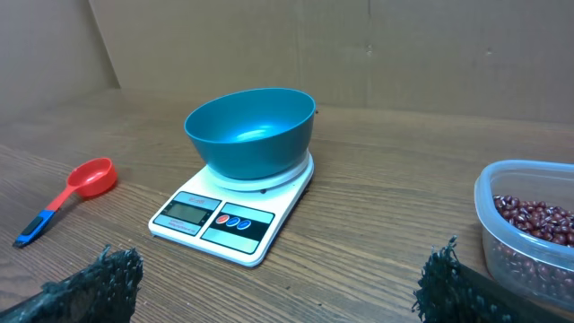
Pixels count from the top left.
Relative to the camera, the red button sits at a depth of 33.1 cm.
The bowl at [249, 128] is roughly 13.6 cm across.
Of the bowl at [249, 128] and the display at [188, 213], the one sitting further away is the bowl.
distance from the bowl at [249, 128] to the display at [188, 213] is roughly 16.6 cm
